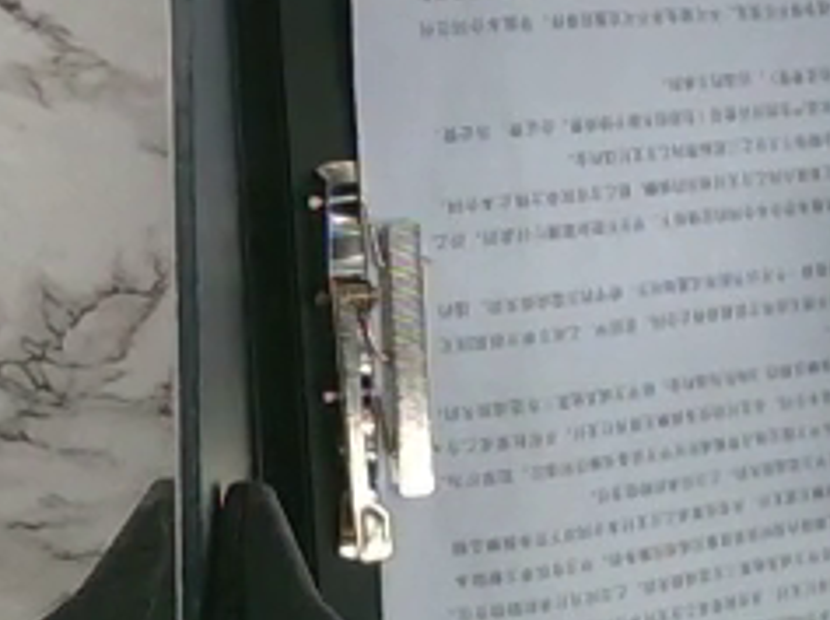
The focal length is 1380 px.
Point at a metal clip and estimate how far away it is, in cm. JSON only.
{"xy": [379, 313], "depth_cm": 34.2}
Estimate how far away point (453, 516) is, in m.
0.36
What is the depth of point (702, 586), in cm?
37.3
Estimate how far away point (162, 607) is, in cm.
10.5
